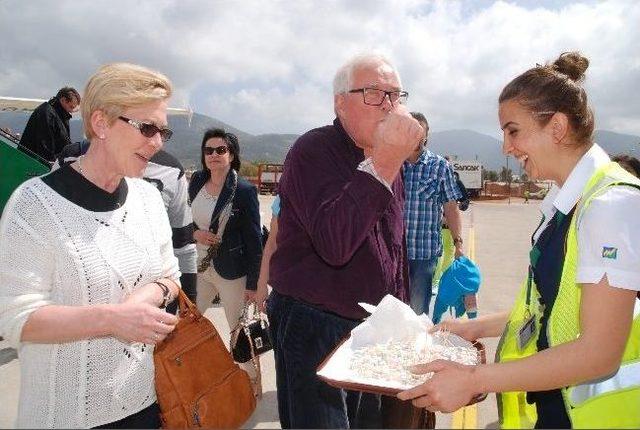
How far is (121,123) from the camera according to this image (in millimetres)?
2021

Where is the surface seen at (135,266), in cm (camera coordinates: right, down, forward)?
(-69, 19, 202)

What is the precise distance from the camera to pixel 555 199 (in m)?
1.69

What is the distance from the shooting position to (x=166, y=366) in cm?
198

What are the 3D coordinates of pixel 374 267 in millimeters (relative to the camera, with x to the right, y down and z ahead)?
(220, 212, 2180)

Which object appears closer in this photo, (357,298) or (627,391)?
(627,391)

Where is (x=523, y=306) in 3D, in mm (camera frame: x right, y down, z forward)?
(686, 308, 1820)

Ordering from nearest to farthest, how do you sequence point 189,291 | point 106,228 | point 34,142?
point 106,228
point 189,291
point 34,142

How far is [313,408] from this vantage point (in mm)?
2102

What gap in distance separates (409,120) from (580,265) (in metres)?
0.72

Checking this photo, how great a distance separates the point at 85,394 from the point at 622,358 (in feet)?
5.70

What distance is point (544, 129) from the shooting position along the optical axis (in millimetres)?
1788

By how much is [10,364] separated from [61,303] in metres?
3.86

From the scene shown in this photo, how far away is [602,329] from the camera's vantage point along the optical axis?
1.45 meters

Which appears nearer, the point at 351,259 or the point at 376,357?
the point at 376,357

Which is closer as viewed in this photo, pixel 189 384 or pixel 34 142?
pixel 189 384

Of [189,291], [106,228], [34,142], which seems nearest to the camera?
[106,228]

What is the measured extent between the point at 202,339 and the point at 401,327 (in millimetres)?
778

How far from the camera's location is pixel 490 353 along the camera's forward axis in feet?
18.1

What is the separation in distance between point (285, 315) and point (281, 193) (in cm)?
51

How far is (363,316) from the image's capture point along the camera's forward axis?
2.18m

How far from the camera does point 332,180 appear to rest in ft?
6.57

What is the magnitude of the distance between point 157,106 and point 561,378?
1.68 m
